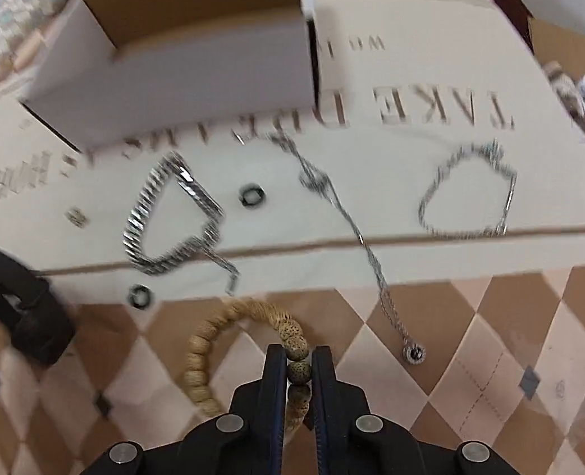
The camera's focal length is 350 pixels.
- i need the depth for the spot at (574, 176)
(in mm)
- 165 mm
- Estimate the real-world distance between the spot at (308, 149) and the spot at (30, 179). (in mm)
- 215 mm
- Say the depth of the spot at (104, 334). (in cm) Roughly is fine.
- 17 cm
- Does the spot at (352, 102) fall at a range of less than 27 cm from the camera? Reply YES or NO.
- YES
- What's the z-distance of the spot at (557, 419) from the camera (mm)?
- 123 mm
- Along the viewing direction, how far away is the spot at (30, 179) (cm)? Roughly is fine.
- 21 cm
